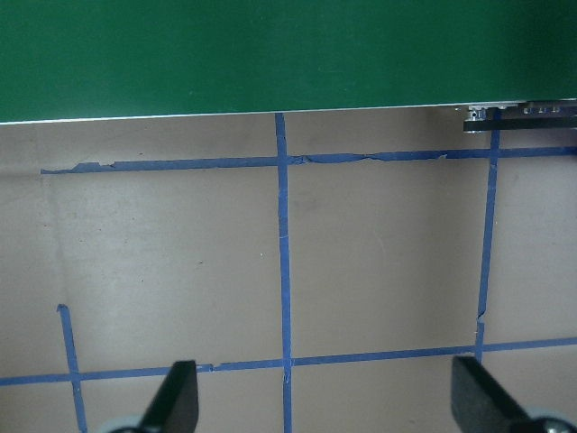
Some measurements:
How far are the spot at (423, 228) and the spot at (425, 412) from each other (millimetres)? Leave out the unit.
245

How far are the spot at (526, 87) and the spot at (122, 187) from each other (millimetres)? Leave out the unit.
408

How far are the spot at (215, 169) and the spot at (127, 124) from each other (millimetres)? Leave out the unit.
100

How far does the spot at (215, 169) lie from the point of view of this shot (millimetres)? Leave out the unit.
448

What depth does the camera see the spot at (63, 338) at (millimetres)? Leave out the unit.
476

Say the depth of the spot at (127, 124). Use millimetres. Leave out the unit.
430

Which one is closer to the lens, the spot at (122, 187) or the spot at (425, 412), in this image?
spot at (122, 187)

